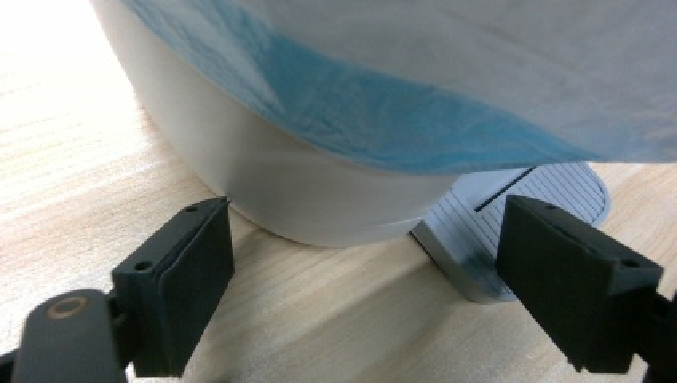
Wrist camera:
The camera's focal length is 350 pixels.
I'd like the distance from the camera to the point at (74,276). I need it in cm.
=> 9.5
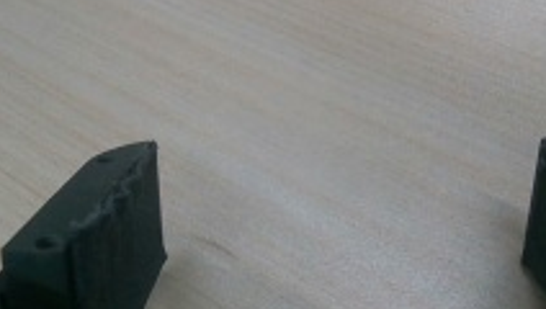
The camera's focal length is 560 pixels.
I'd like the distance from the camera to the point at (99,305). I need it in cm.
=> 7.0
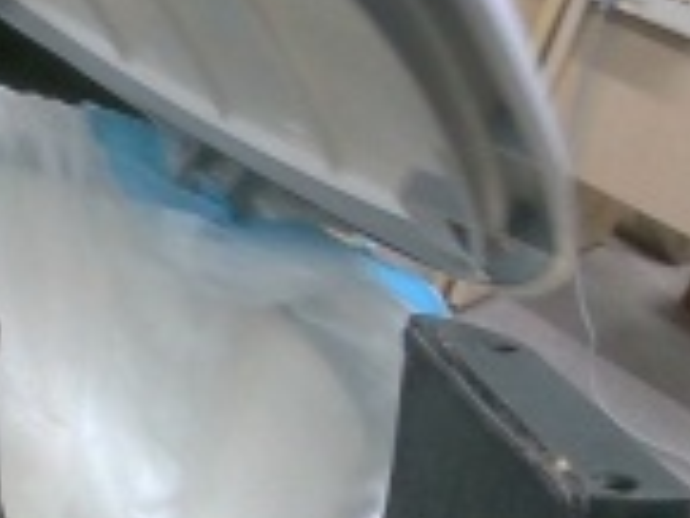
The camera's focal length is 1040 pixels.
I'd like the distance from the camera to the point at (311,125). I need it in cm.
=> 21.5
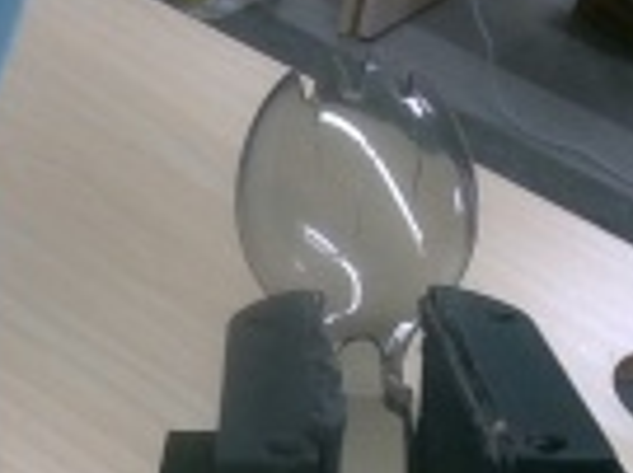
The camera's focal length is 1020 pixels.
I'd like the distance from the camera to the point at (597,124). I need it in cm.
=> 181.1
